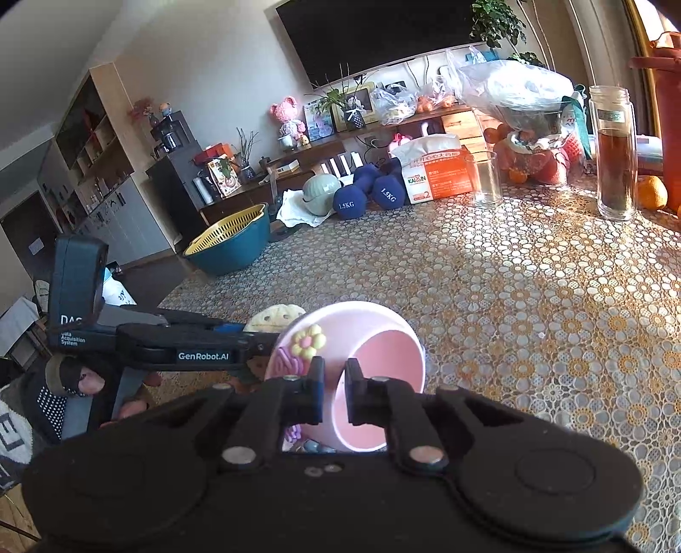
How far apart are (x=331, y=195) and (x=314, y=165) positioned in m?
1.448

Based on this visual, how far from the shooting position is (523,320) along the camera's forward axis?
0.829ft

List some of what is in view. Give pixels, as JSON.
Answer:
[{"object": "toy", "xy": [277, 317]}]

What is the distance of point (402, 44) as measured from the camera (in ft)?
4.570

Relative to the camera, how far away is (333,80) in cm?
168.9

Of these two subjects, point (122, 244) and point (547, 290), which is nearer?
point (547, 290)

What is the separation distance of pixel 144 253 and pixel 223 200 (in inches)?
64.13

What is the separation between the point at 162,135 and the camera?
2.265 m

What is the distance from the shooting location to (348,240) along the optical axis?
20.52 inches

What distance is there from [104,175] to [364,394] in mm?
4072

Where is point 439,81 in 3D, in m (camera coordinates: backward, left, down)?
(-1.446, -0.597, -1.181)

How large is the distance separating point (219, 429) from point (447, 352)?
233 millimetres

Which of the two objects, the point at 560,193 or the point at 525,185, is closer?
the point at 560,193

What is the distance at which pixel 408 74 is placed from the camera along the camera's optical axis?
1572 mm

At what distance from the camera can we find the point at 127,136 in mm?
2370

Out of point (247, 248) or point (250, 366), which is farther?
point (247, 248)

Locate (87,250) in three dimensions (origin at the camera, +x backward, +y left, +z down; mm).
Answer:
(-147, 148, -24)

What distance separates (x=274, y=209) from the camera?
0.621m
